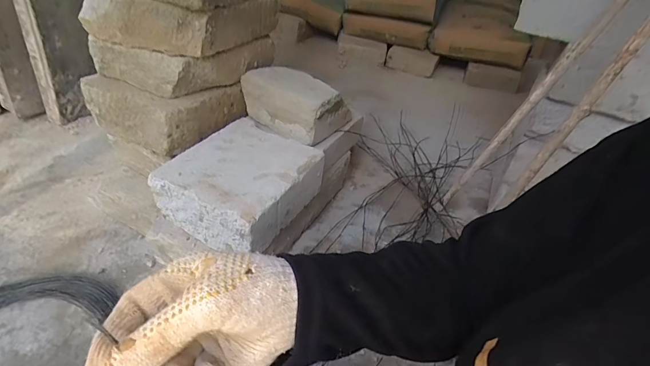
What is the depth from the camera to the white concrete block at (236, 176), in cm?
65.6
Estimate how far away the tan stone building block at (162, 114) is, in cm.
72.0
